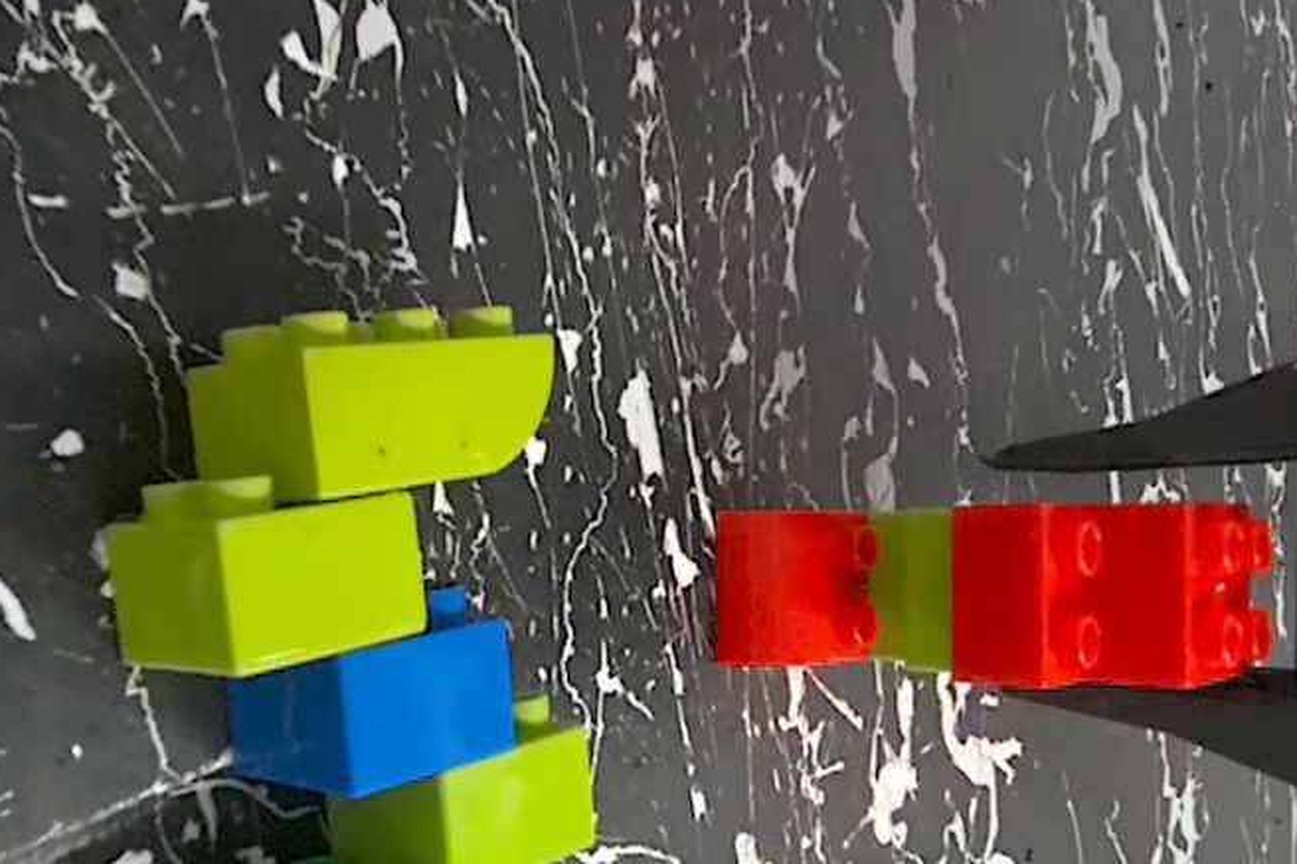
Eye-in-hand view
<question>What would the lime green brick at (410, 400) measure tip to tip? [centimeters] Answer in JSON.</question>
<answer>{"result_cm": 5.3}</answer>
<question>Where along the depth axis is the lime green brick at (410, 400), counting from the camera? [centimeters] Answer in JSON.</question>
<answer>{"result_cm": 18.6}</answer>
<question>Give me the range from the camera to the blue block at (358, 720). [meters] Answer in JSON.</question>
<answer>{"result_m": 0.181}</answer>
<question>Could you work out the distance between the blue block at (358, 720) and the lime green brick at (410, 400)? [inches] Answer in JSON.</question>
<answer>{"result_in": 1.7}</answer>
